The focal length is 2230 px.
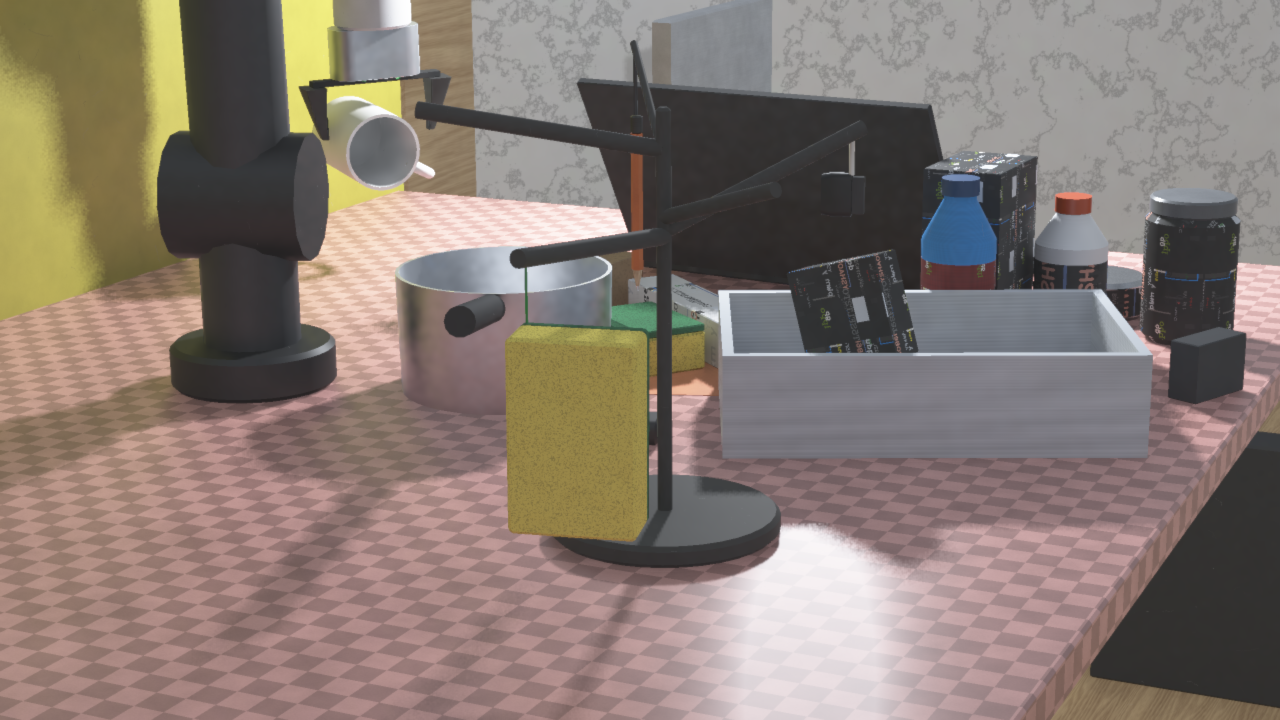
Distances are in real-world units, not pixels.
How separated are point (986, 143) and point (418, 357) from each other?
3.28 meters

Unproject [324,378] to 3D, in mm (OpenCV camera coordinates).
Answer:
(-249, 15, 1761)

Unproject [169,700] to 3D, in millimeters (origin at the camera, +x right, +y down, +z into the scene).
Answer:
(-249, 180, 1183)

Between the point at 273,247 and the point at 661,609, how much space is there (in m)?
0.56

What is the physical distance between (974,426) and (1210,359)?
24.6 cm

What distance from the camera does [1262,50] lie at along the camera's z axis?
5007mm

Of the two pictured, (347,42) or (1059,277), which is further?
(347,42)

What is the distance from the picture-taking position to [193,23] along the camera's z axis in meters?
1.68

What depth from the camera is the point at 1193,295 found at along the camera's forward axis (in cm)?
185.4

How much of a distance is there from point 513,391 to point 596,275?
0.56m

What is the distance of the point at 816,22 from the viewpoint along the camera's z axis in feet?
15.18

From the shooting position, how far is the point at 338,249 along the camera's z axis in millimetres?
2273

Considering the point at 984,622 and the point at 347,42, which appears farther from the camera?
the point at 347,42

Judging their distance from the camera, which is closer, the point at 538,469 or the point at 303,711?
the point at 303,711

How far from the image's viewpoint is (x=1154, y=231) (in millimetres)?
1863

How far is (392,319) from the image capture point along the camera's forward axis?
198.7 centimetres

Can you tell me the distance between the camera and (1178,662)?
3493 millimetres
